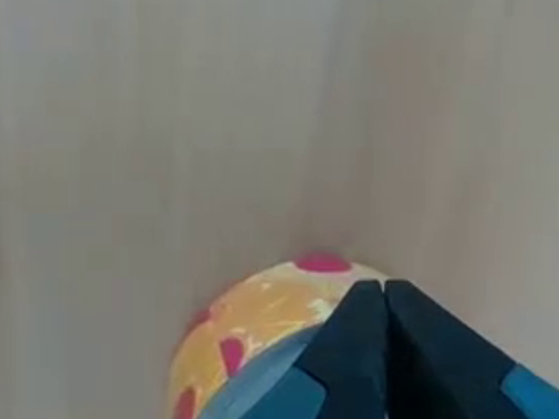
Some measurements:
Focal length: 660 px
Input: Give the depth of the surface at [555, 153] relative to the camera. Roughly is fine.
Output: 14 cm
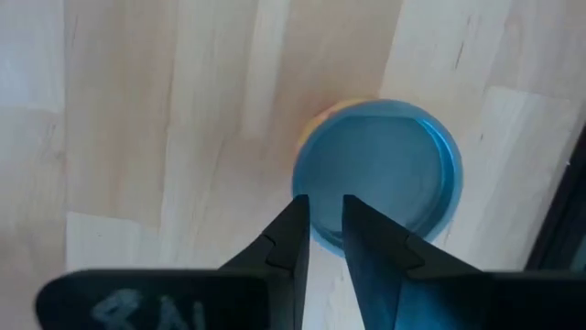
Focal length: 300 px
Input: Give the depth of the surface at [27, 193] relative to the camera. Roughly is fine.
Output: 14 cm
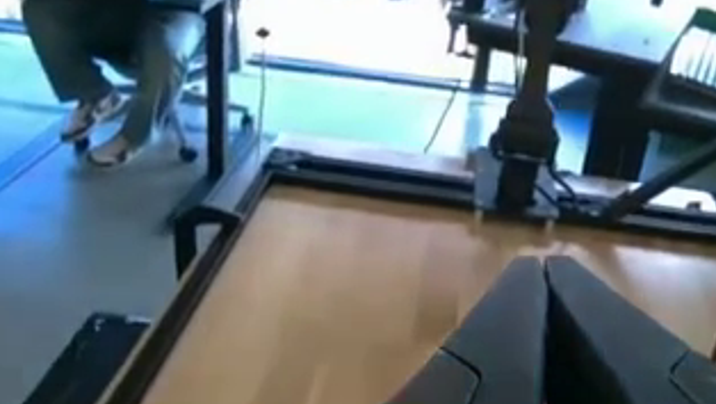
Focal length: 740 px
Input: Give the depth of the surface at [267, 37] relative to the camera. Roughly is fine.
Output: 345 cm
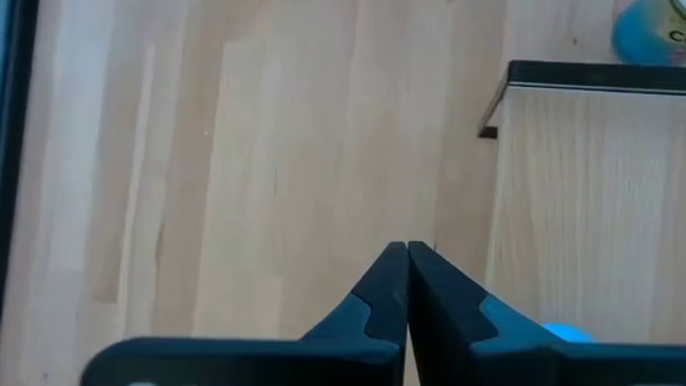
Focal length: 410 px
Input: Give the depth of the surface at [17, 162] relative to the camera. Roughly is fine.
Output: 49 cm
